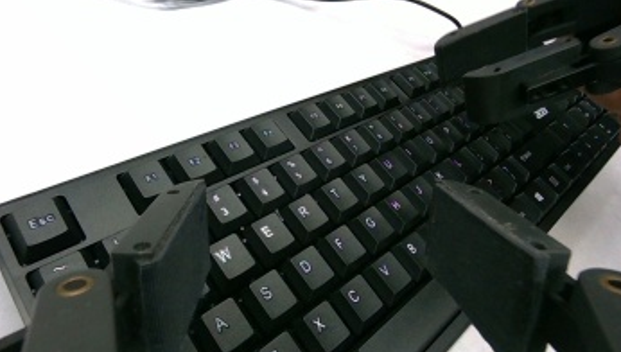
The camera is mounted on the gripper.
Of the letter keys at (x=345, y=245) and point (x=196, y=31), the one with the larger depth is point (x=196, y=31).
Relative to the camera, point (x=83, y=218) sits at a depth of 12.7 centimeters.
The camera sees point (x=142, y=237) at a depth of 7.1 centimeters.
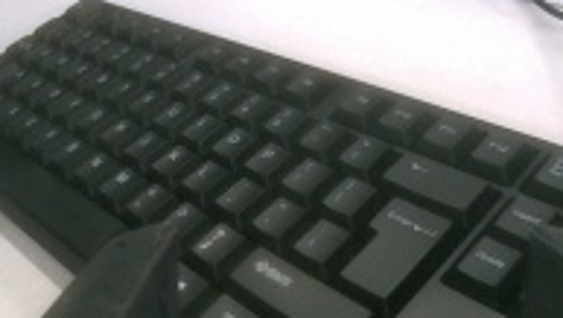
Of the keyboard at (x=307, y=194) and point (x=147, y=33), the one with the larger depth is point (x=147, y=33).
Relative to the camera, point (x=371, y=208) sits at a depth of 19.9 centimeters.
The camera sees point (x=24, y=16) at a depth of 44.2 centimeters.
